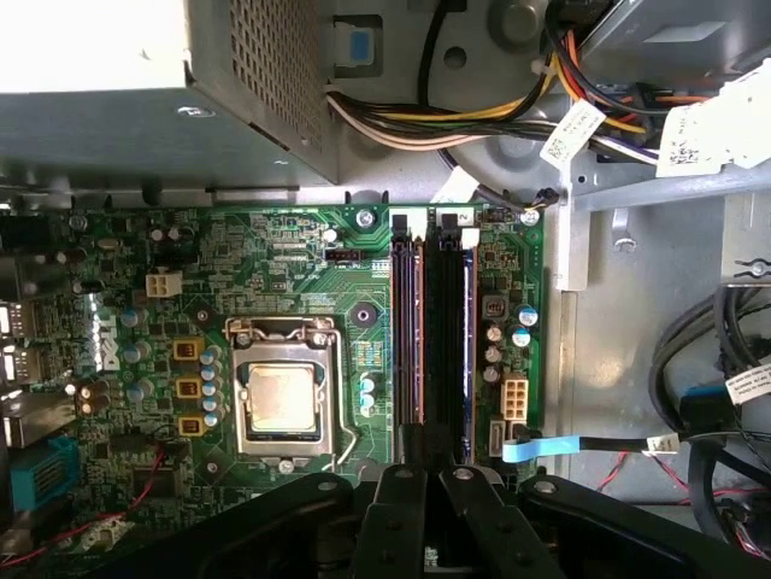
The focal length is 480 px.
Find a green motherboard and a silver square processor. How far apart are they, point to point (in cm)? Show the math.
Green motherboard: pixel (183, 292), depth ≈ 22.0 cm
Silver square processor: pixel (282, 389), depth ≈ 21.8 cm
Offset in the image plane ≈ 6.4 cm
Depth offset = 22.0 − 21.8 = 0.2 cm
Distance = √(offset in the image plane² + depth offset²) = √(6.4² + 0.2²) = 6.4 cm
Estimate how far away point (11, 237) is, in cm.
19.7
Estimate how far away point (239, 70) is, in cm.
8.9
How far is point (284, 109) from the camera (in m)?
0.12
